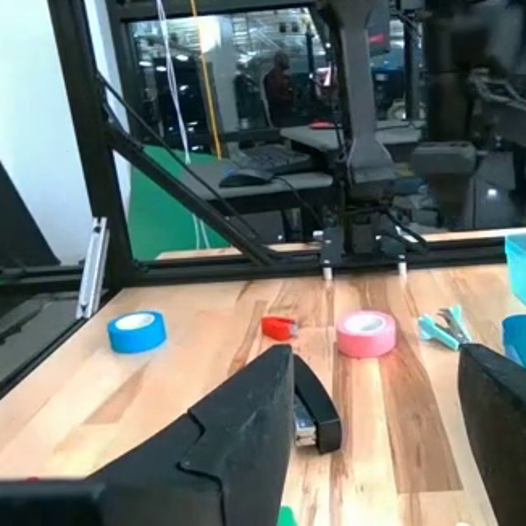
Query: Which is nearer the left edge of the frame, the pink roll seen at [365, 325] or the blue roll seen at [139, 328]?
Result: the blue roll
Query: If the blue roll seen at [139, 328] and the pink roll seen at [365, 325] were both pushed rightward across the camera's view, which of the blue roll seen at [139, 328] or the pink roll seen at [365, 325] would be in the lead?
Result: the pink roll
